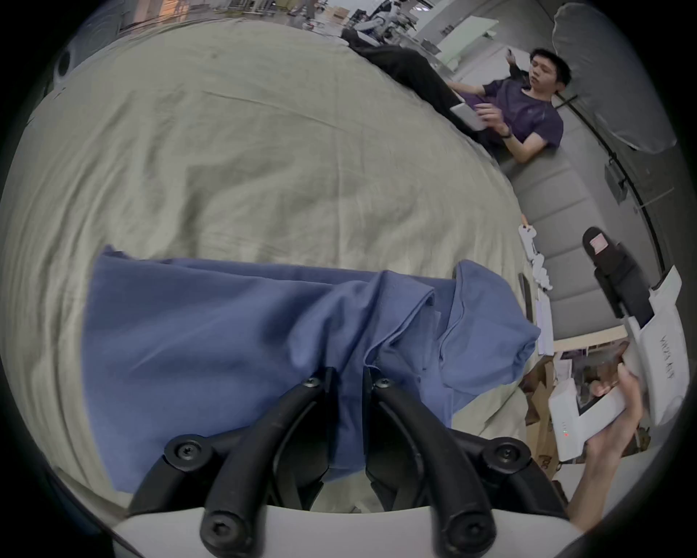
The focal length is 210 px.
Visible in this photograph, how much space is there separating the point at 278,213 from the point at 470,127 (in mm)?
867

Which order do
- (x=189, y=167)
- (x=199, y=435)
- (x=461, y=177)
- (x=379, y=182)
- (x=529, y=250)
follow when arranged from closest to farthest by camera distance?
(x=199, y=435), (x=189, y=167), (x=379, y=182), (x=461, y=177), (x=529, y=250)

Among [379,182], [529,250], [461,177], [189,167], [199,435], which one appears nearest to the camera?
[199,435]

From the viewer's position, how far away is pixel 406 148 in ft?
0.818

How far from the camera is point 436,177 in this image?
26.7cm

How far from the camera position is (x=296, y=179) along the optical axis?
148 mm

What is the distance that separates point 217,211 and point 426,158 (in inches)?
11.58

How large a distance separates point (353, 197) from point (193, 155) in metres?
0.141

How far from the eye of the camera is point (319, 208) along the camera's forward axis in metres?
0.156

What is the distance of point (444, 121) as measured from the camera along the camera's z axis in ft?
1.456

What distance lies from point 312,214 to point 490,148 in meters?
1.036

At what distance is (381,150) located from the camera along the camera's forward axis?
21.6cm

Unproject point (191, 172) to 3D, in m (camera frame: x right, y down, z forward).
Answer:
(-0.115, -0.078, 0.108)

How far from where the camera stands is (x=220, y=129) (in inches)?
4.94

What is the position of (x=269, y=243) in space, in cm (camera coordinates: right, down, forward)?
(-5.3, -2.5, 13.1)

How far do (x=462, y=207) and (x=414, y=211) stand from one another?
133 mm

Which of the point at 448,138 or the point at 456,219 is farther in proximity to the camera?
the point at 448,138

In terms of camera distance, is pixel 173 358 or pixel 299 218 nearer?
pixel 173 358

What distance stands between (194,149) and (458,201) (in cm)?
34.0

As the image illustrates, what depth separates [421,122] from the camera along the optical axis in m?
0.333

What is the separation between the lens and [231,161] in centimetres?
12.5

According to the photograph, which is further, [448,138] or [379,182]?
[448,138]

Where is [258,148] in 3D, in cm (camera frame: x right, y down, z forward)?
(-7.5, -10.9, 13.9)
